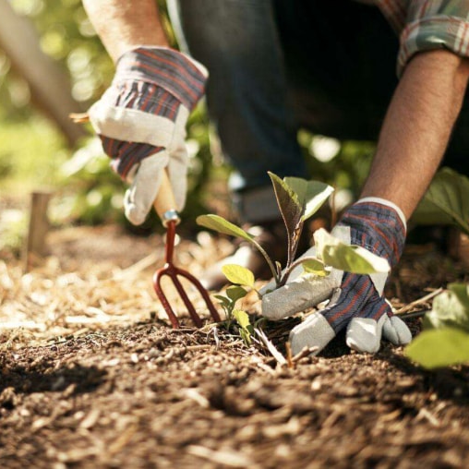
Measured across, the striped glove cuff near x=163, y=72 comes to 108 millimeters.
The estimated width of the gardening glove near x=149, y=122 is 113 millimeters.
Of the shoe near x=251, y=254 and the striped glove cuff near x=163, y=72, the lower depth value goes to the striped glove cuff.
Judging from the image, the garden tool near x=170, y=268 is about 290 millimeters long.
